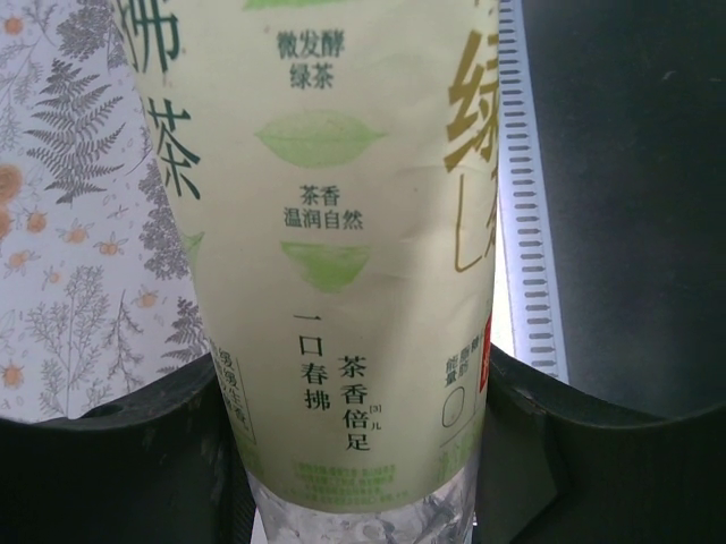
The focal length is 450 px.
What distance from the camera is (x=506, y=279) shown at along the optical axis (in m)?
0.373

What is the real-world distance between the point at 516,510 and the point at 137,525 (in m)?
0.066

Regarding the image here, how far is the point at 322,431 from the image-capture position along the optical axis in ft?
0.250

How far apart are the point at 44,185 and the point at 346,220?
1.539 ft

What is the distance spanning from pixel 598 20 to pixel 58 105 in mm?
529

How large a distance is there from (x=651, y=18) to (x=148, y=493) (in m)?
0.536

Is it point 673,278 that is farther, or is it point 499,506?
point 673,278

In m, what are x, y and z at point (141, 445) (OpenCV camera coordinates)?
(-0.030, 0.024, 0.061)

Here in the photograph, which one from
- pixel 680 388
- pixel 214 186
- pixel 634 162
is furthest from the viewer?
pixel 634 162

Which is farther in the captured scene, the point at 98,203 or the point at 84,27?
the point at 84,27

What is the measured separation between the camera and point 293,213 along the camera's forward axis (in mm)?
61

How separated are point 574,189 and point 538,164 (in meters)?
0.038

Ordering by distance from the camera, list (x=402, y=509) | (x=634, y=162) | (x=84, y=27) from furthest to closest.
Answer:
1. (x=84, y=27)
2. (x=634, y=162)
3. (x=402, y=509)

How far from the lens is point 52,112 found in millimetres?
433

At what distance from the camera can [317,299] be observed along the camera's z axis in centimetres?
6.6

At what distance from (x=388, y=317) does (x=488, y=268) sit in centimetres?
2.2

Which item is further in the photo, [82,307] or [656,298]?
[82,307]

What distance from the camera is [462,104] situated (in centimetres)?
6.0

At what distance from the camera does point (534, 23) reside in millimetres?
420

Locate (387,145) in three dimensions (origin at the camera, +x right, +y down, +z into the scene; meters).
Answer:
(0.004, -0.017, 0.058)

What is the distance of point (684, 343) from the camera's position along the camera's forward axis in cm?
35.4

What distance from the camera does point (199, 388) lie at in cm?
8.6

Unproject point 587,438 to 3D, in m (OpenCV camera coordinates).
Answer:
(0.031, 0.023, 0.061)
